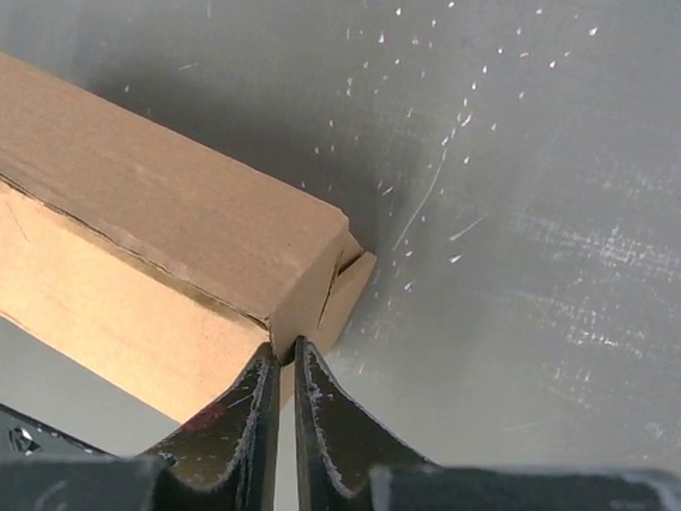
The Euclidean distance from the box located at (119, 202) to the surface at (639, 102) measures 18.4 centimetres.
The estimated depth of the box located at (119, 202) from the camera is 15.1 centimetres.
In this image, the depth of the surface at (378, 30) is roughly 22.7 centimetres.
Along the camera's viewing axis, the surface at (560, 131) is 21.7 centimetres out.
